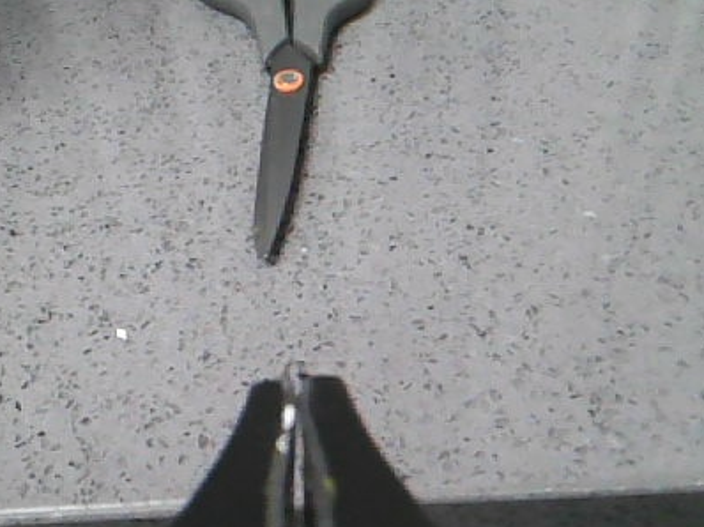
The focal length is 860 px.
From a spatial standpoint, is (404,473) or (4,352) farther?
(4,352)

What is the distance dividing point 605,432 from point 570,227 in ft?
0.23

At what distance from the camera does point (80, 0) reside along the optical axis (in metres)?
0.36

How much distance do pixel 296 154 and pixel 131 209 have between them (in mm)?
57

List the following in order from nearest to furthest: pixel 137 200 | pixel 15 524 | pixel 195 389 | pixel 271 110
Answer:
pixel 15 524, pixel 195 389, pixel 137 200, pixel 271 110

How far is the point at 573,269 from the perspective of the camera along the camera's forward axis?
0.26 meters

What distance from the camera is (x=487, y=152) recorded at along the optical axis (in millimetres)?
294

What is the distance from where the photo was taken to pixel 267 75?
1.067ft

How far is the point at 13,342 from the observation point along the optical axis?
24.3 cm

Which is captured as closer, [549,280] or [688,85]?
[549,280]

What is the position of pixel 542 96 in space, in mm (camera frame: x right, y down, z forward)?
(68, -60, 314)

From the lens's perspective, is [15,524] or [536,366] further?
[536,366]

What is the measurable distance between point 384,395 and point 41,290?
4.23 inches

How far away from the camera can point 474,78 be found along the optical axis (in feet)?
1.05

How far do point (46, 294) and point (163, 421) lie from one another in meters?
0.06

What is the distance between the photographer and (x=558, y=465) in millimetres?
217

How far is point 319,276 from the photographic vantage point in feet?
0.85

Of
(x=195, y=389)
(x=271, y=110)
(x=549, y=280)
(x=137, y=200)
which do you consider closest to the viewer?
(x=195, y=389)

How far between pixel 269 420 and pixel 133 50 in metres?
0.27

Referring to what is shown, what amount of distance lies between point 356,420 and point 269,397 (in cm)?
1.2

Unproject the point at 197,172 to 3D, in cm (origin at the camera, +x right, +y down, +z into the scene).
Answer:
(-5.2, -3.1, 28.9)

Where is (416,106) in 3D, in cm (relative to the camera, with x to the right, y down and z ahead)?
(2.3, -5.6, 31.1)

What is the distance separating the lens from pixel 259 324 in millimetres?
246
